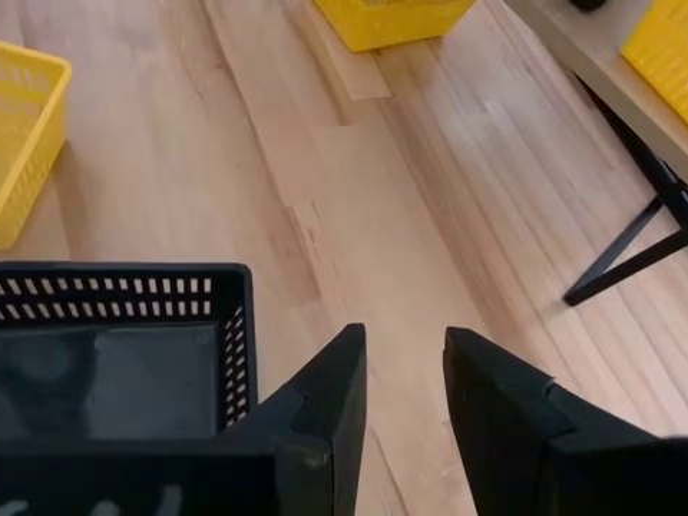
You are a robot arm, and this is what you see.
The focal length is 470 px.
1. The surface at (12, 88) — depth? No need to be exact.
0.29 metres
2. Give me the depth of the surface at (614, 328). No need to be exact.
0.37 metres
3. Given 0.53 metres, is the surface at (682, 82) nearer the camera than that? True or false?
true
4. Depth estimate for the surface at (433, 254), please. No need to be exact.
0.36 metres
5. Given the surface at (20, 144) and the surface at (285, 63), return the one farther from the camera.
the surface at (285, 63)
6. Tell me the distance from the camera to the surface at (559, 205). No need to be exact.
0.42 metres
